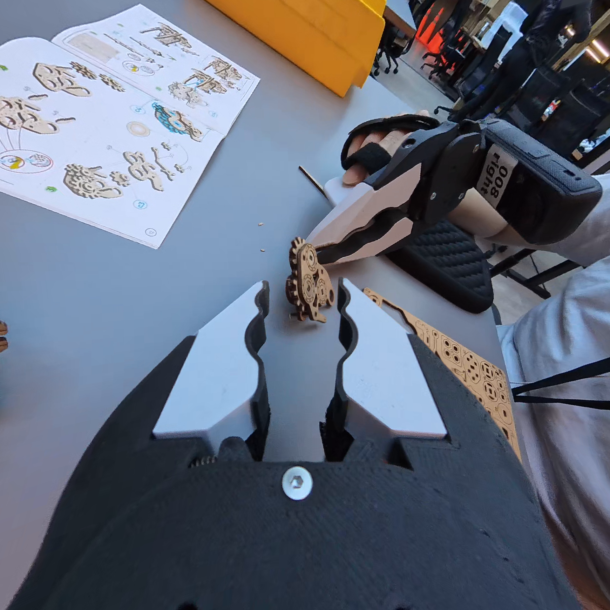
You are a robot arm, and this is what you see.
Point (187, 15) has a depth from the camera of 322 mm.
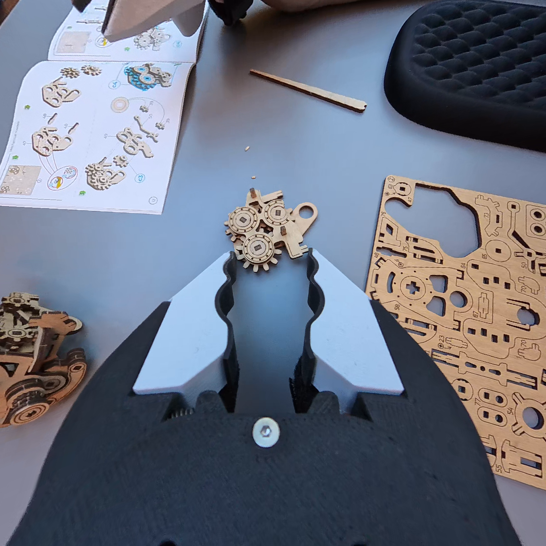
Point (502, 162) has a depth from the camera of 167 mm.
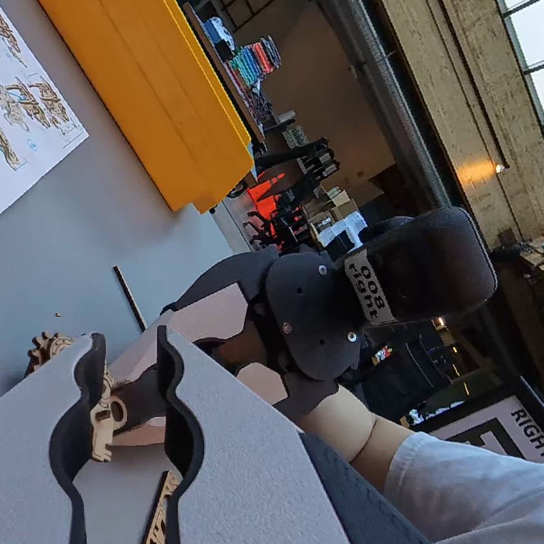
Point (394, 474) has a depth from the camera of 481 mm.
